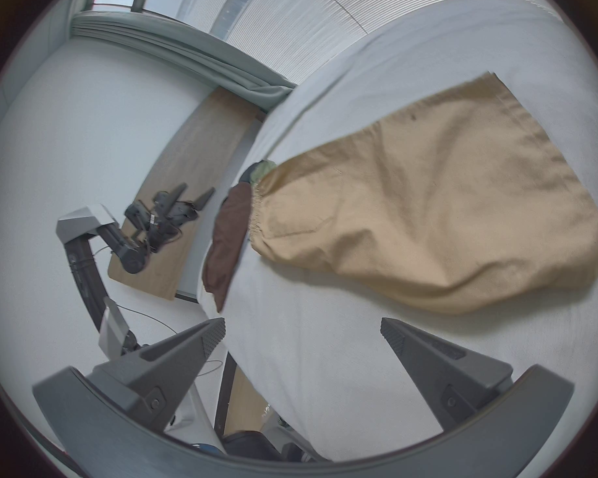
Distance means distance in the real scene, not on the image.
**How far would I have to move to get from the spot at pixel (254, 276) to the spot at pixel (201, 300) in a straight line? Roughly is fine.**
52cm

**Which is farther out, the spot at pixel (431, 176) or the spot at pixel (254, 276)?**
the spot at pixel (254, 276)

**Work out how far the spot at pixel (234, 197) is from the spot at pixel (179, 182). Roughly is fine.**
54cm

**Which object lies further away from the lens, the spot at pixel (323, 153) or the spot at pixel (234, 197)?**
the spot at pixel (234, 197)

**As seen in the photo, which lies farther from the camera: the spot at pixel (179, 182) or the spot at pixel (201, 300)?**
the spot at pixel (179, 182)

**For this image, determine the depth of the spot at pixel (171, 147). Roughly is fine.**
78cm

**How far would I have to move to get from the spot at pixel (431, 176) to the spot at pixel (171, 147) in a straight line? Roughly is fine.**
119cm

